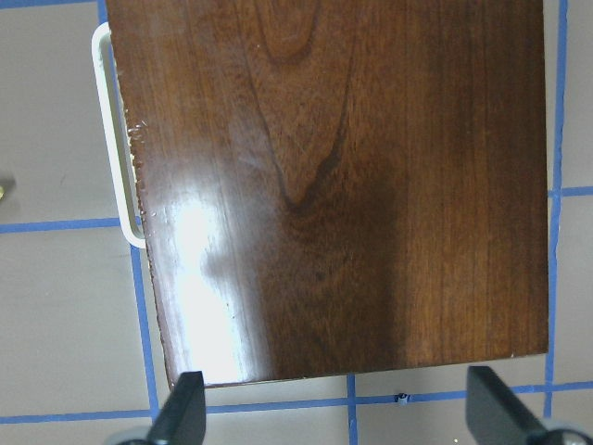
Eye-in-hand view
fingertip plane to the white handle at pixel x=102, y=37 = 6.6 inches
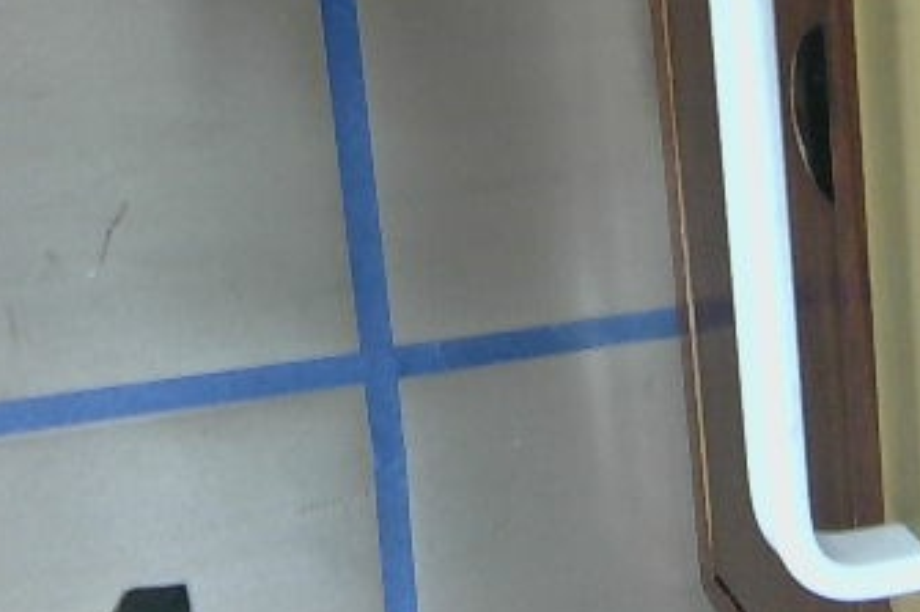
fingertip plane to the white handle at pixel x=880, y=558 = 2.9 inches
